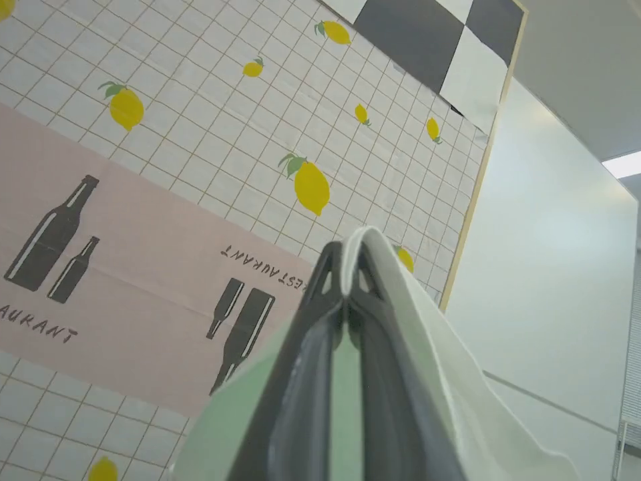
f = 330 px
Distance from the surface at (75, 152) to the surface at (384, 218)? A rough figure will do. 0.51 metres.
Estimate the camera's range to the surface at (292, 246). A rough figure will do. 0.56 metres.
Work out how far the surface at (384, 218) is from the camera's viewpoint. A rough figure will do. 0.64 metres.
